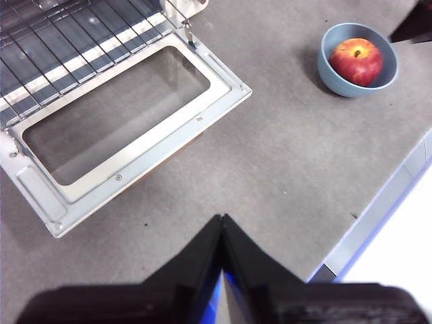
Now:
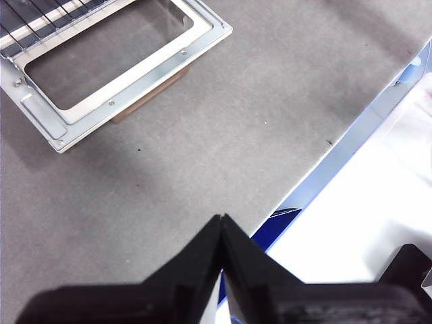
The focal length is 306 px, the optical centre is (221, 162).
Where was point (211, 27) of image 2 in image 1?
[229, 89]
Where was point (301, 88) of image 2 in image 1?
[322, 152]
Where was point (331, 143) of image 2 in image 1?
[355, 217]
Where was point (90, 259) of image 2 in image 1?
out of view
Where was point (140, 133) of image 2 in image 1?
[147, 205]
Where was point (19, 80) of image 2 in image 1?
[15, 150]
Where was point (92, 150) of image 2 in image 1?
[93, 225]
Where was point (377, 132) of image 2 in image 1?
[405, 204]
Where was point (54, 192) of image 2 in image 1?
[49, 276]
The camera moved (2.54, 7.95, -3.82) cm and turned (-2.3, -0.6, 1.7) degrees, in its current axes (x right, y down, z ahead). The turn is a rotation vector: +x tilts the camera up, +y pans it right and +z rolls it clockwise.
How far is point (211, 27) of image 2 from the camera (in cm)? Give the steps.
In image 1: (229, 89)
Lens distortion: small
Corrected for the turn = (229, 89) rotated by (2.3, 0.6, -1.7) degrees = (230, 76)
Parallax in y = 76 - 27 = 49 px
Pixels from centre = 76 - 162 = -86 px
Depth = (focal length * move down - pixels from centre * move ahead) / parallax = (306 * 7.95 - (-86) * (-3.82)) / 49 = (2432.7 - 328.52) / 49 = 2104.18 / 49 = 42.9 cm
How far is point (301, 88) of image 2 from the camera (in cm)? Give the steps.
In image 1: (322, 152)
Lens distortion: small
Corrected for the turn = (322, 152) rotated by (2.3, 0.6, -1.7) degrees = (325, 137)
Parallax in y = 137 - 88 = 49 px
Pixels from centre = 137 - 162 = -25 px
Depth = (focal length * move down - pixels from centre * move ahead) / parallax = (306 * 7.95 - (-25) * (-3.82)) / 49 = (2432.7 - 95.5) / 49 = 2337.2 / 49 = 47.7 cm
